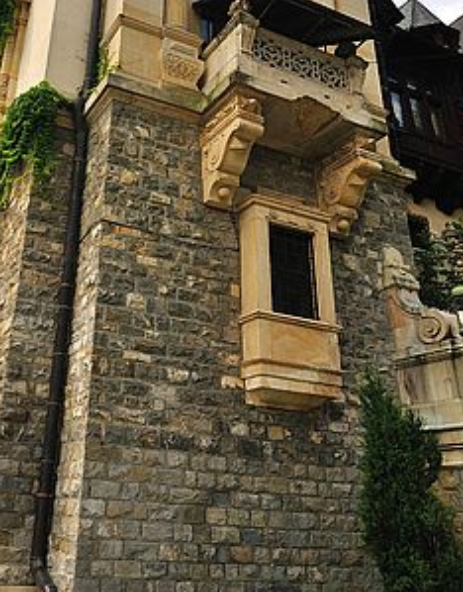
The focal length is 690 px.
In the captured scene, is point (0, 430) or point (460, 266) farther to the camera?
point (460, 266)

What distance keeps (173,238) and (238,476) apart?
3.29 m

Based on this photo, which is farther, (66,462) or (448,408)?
(448,408)

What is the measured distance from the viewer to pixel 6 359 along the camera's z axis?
919 cm

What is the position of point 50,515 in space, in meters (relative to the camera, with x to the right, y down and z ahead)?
(-2.25, 2.66, 8.96)

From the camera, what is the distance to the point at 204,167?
1045 cm

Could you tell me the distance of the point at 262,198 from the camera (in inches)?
414

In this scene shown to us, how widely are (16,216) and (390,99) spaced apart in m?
10.5

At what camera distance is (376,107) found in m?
13.0

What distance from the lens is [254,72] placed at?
10.1 metres

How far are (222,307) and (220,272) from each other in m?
0.53

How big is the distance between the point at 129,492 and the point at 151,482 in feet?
1.00

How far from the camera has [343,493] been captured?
33.8ft

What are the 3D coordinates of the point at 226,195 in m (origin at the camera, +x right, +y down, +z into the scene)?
(-0.08, -1.55, 10.37)

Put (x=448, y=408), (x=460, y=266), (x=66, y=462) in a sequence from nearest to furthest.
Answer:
(x=66, y=462)
(x=448, y=408)
(x=460, y=266)

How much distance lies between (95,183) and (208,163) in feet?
5.76

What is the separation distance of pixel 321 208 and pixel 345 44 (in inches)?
136

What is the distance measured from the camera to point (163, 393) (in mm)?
9155

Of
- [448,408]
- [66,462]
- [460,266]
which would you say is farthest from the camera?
[460,266]

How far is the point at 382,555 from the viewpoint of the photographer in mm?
8905

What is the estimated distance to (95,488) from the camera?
27.5 ft

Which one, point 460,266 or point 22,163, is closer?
point 22,163

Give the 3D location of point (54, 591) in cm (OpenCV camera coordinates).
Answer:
(-200, 324, 825)
